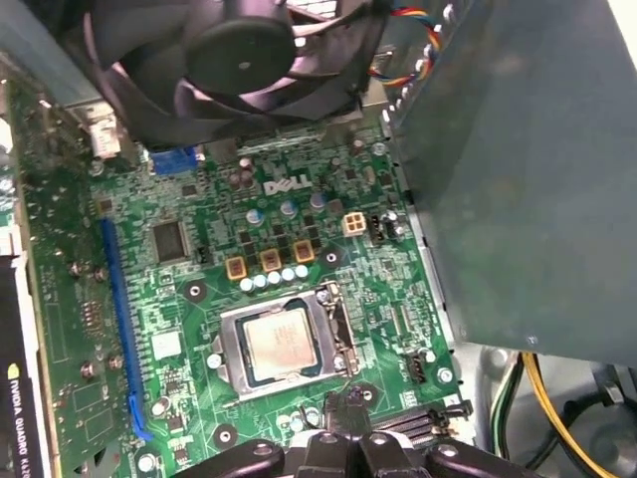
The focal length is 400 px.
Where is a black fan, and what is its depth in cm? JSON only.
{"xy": [193, 72], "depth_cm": 12.6}
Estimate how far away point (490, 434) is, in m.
0.206
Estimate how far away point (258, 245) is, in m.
0.216
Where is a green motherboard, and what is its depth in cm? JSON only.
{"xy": [275, 291], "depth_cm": 21.1}
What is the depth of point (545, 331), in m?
0.143
